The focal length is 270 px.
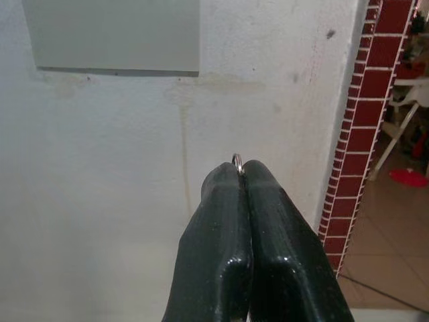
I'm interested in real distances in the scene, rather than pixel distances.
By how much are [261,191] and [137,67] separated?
0.47 metres

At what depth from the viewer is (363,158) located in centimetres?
52.6

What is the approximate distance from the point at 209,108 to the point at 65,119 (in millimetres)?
277

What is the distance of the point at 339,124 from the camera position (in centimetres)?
51.5

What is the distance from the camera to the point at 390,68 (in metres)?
0.46

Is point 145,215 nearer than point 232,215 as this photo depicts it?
No

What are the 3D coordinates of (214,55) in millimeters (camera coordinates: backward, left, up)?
(-478, 1, 178)

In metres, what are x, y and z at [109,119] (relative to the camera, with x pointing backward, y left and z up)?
(-0.522, 0.202, 0.073)

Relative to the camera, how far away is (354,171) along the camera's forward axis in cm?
53.6

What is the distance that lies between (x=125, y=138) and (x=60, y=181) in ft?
0.58

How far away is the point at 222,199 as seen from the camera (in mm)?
68

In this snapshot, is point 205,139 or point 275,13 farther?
point 205,139

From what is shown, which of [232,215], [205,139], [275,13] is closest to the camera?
[232,215]

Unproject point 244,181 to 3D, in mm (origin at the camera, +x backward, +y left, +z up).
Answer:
(-82, -9, -7)

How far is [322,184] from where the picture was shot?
57.3 cm

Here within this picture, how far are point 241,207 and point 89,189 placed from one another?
0.59m

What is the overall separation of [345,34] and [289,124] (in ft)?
0.59

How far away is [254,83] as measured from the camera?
497 millimetres

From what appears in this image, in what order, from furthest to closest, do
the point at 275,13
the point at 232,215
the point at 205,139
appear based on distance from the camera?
the point at 205,139, the point at 275,13, the point at 232,215

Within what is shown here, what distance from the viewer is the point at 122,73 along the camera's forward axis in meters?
0.49

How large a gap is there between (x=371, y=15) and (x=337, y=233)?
0.43m

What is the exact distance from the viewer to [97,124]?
1.725 feet
